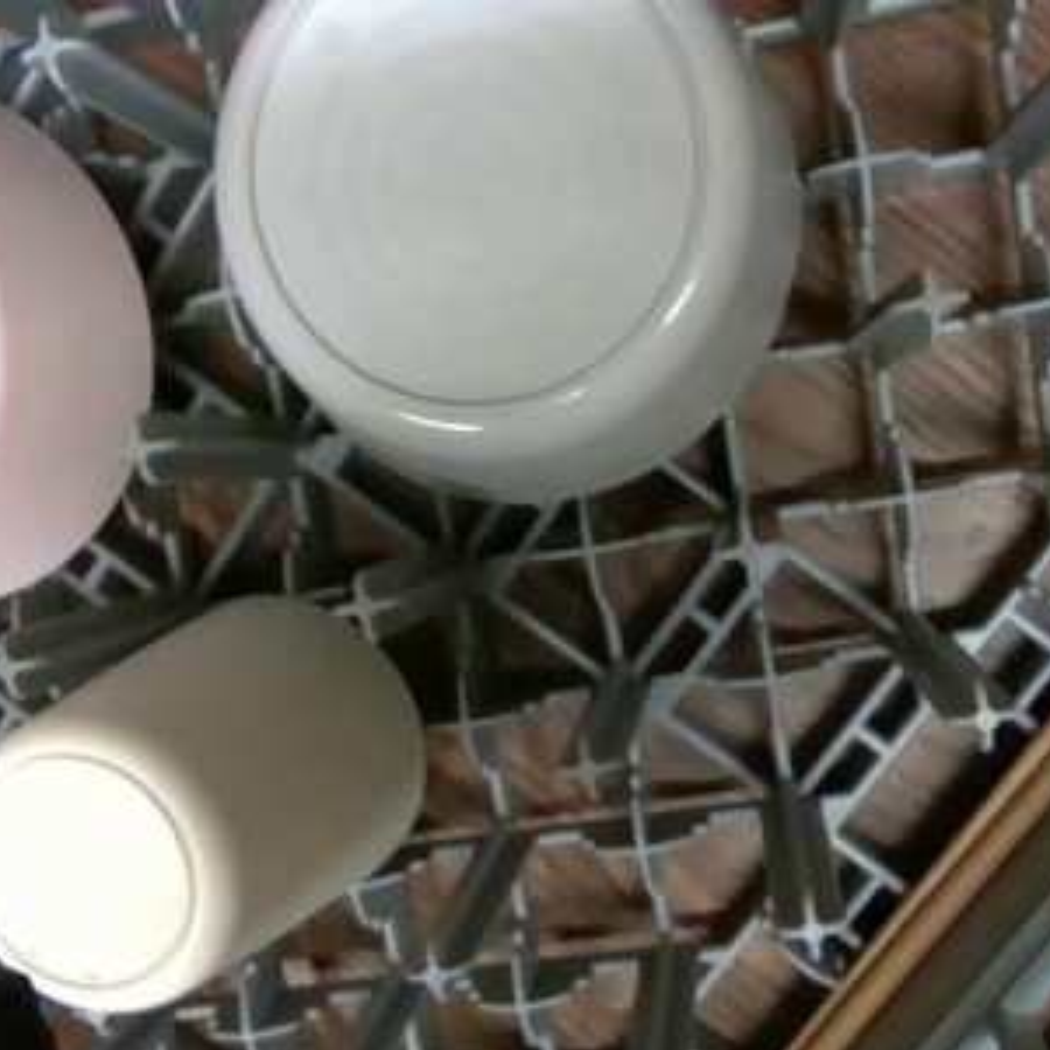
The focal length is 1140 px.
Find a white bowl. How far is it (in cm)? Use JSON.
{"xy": [505, 159], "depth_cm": 19.8}
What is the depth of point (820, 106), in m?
0.269
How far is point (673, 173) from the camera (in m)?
0.196
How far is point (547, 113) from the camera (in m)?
0.196
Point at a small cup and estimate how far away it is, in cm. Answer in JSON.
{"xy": [201, 792], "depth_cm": 20.2}
